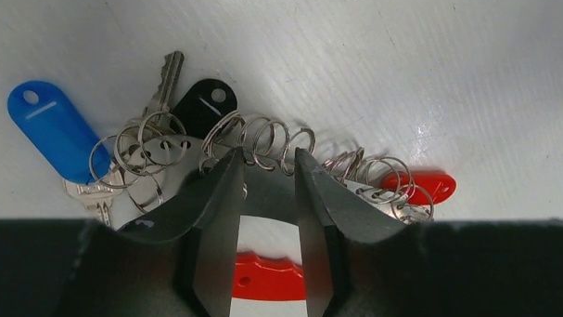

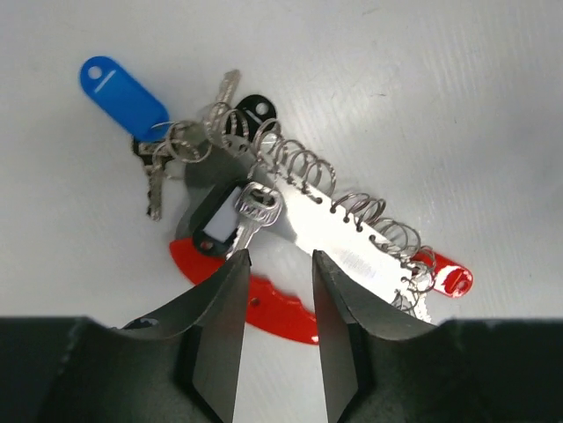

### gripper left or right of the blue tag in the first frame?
Right

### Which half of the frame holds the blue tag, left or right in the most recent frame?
Left

